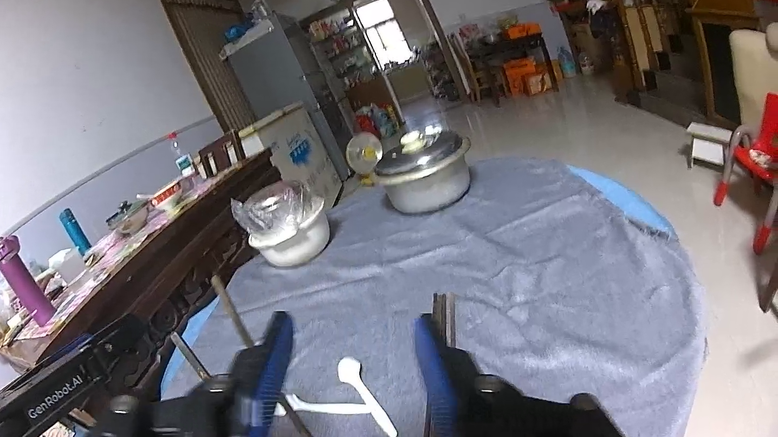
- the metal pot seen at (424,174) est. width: 19 centimeters
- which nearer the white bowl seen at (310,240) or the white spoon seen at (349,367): The white spoon
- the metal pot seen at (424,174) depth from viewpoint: 58 centimeters
